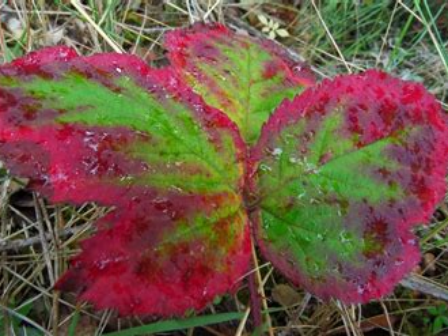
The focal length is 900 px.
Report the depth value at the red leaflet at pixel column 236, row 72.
~8.2 in
